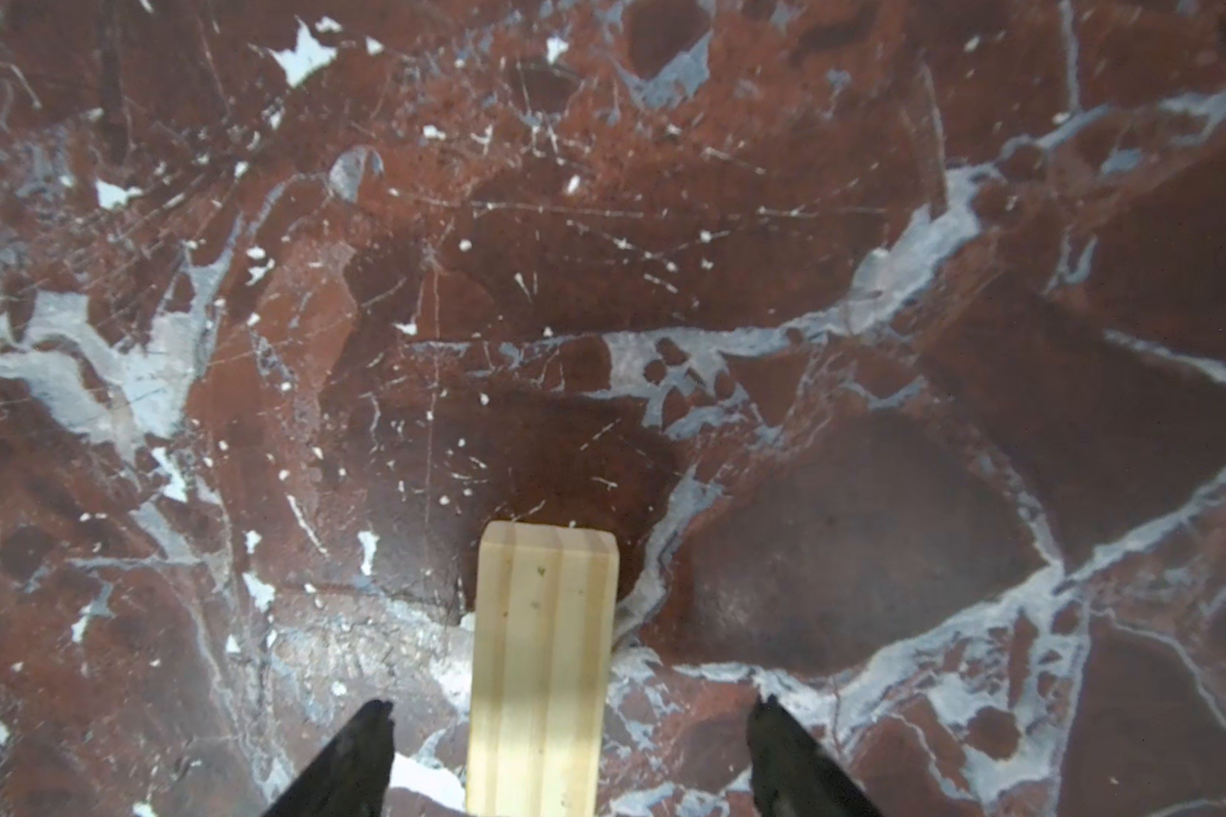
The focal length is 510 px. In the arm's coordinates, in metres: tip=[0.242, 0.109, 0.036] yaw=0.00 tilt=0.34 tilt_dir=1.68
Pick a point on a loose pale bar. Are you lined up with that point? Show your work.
Loose pale bar: pixel (541, 652)
Going straight down, the gripper lands at: (561, 676)
Gap right in the image ≈ -0.005 m
Gap up in the image ≈ 0.006 m
Image right, in the arm's axes = (cos(yaw), sin(yaw)) = (cos(0.00), sin(0.00)) = (1.000, 0.000)
Image up, in the arm's axes = (-sin(yaw), cos(yaw)) = (0.000, 1.000)
Move = gap right × image right + gap up × image up = -0.005 × (1.000, 0.000) + 0.006 × (0.000, 1.000) = (-0.005, 0.006) m
Target = tip + move = (0.242, 0.109) + (-0.005, 0.006) = (0.237, 0.115) m
Length of the move = √((-0.005)² + 0.006²) = 0.008 m
Lined up (within 0.02 m)? 0.008 < 0.02, so yes
